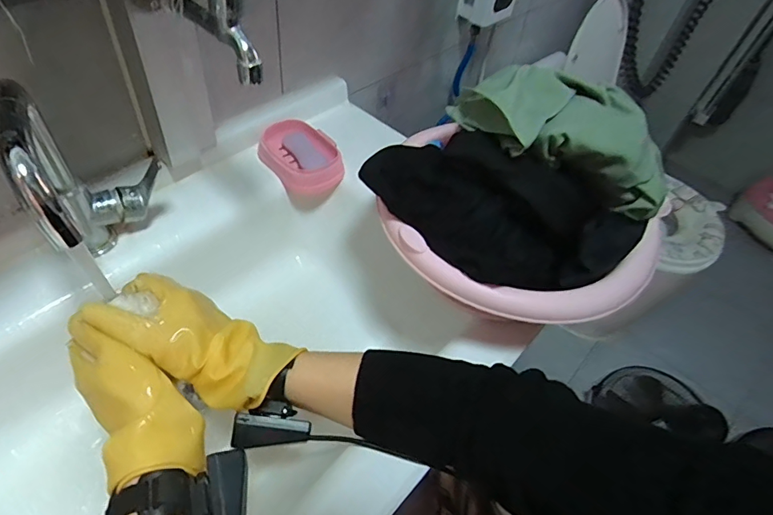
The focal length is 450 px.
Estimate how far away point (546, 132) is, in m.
0.404
